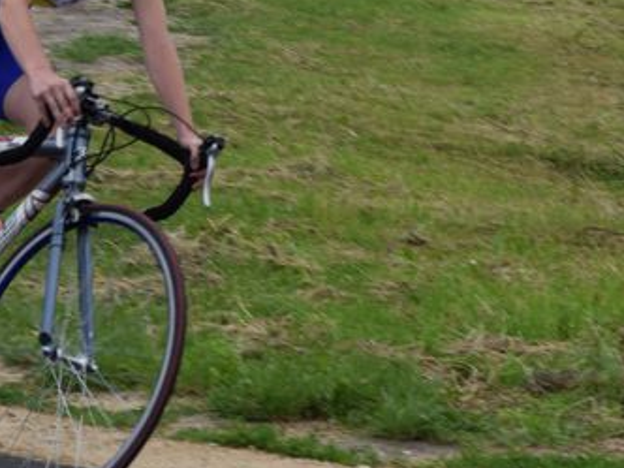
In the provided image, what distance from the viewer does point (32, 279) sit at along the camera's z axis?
236 inches

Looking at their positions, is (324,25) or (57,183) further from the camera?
(324,25)

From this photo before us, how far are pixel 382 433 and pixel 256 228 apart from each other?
285cm

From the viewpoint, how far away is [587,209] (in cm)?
1105

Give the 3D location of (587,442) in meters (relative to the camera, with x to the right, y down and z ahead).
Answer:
(0.90, 0.68, 7.16)

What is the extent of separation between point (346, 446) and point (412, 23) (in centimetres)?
1125

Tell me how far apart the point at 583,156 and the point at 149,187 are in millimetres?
3103

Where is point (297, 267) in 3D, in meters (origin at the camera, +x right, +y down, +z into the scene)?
(-0.06, 0.14, 9.21)

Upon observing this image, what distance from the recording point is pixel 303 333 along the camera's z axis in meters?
8.20

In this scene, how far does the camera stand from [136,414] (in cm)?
583

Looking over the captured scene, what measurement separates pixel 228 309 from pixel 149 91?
516cm

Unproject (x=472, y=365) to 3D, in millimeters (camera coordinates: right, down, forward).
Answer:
(573, 470, 7837)

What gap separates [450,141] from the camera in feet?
42.6

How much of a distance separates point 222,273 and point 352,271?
21.8 inches

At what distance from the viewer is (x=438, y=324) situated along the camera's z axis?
837 centimetres

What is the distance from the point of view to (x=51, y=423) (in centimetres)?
602

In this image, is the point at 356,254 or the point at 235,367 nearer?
the point at 235,367

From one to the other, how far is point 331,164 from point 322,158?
4.7 inches

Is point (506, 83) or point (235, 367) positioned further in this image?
point (506, 83)

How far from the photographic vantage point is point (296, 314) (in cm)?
849

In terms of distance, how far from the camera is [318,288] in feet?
29.2

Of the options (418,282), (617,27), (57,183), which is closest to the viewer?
(57,183)

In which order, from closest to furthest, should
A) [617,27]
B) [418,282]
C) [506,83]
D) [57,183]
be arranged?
[57,183], [418,282], [506,83], [617,27]
